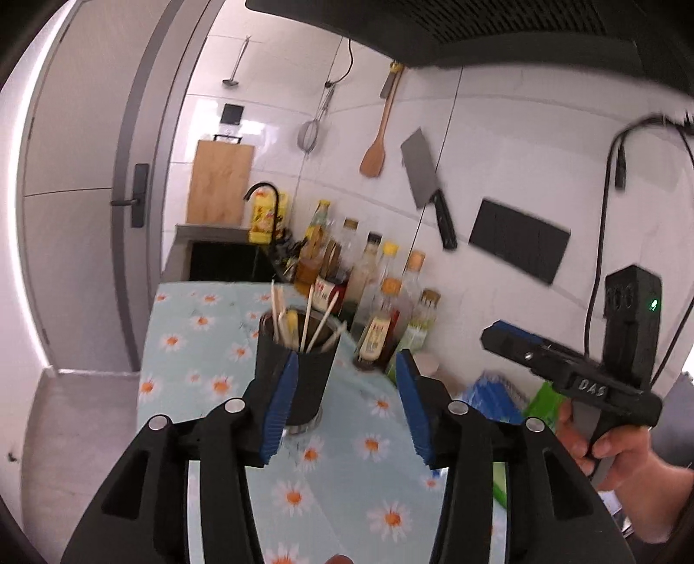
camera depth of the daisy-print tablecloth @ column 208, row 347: 47.0 cm
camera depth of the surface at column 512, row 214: 36.5 cm
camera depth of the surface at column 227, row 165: 95.1 cm
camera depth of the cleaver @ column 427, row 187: 50.8 cm
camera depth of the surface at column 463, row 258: 46.0 cm
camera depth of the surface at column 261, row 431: 7.0 cm
